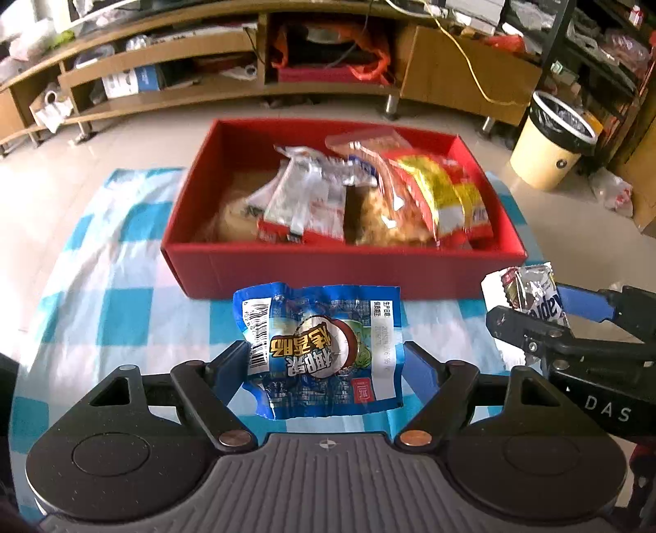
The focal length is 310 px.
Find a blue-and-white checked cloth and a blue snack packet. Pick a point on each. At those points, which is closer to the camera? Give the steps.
Blue-and-white checked cloth: pixel (112, 306), depth ~ 22.7 cm
Blue snack packet: pixel (326, 348), depth ~ 13.5 cm
Compare the depths: 13.5 < 22.7
Closer: blue snack packet
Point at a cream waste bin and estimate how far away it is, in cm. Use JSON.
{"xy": [552, 143], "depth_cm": 66.8}
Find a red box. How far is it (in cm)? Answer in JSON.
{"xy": [212, 271], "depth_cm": 20.8}
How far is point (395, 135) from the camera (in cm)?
29.1
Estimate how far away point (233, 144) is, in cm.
30.8
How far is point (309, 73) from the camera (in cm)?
72.4
